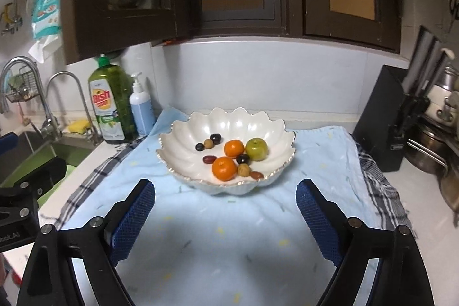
Query: If someone blew on the knife block near (x=375, y=130) from the side facing the middle of the photo, which way would it drift in the image, right or left?
Result: right
Query: Scanning the photo from left to right, which object comes up first: the knife block near (x=375, y=130) or the apple?
Result: the apple
